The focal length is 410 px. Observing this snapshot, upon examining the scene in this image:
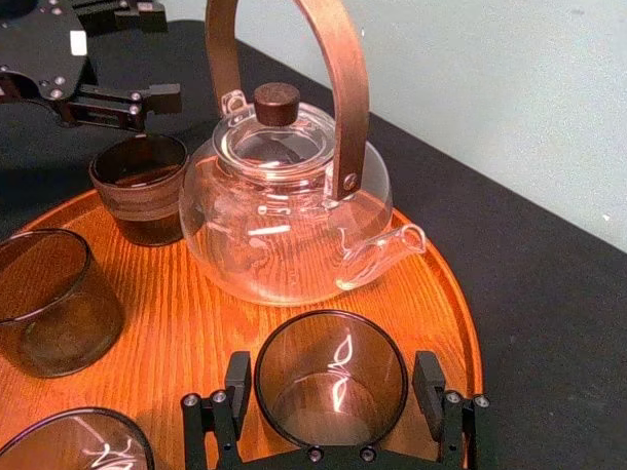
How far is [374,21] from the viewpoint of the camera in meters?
0.411

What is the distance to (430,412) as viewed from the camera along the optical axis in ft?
0.503

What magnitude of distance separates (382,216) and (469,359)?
0.098 m

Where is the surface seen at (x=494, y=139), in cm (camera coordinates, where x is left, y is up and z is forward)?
(-16.2, 8.6, 35.9)

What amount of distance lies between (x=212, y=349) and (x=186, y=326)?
0.025m

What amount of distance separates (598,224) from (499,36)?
0.554 ft

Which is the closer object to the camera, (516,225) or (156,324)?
(156,324)

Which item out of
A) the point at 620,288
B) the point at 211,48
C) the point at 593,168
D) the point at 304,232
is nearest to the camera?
the point at 304,232

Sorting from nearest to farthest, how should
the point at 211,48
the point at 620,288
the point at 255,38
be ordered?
the point at 211,48 → the point at 620,288 → the point at 255,38

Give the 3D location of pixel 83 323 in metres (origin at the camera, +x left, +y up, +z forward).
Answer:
(0.127, -0.049, 0.223)

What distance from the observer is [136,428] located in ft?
0.508

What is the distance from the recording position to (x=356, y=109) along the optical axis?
184mm

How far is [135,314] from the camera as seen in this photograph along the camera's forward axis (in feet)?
0.873

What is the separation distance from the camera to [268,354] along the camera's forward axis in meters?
0.180

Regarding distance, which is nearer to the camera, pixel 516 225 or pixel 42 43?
pixel 42 43

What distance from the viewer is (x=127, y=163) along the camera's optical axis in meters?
0.315

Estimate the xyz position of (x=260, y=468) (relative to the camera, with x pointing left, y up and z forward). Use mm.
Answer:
(16, -72, 122)

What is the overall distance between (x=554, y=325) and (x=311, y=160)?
0.189 metres

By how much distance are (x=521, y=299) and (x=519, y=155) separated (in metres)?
0.139

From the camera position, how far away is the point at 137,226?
29.2 cm

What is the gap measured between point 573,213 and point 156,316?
0.333m

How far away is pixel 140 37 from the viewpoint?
658mm

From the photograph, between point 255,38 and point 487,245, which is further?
point 255,38
